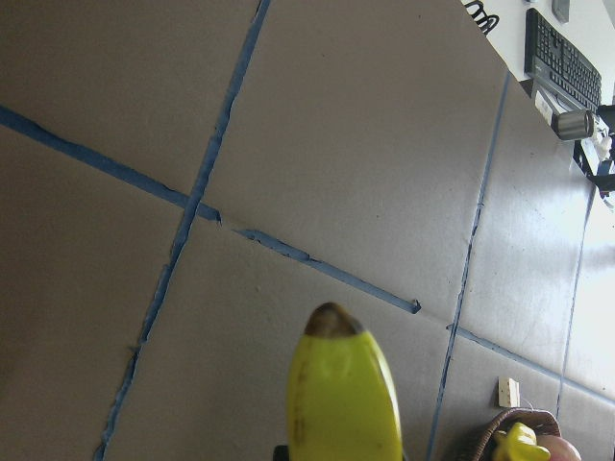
[INFO] estimated depth of pixel column 415, row 327: 52 cm
[INFO] camera-to-pixel column 553, row 119 distance: 89 cm
[INFO] true distance pixel column 462, row 354 to pixel column 415, row 327: 12 cm
[INFO] range to pixel column 528, row 85: 83 cm
[INFO] closer: pixel column 462, row 354 or pixel column 568, row 237: Pixel column 462, row 354
[INFO] pixel column 227, row 72 range from camera: 36 cm
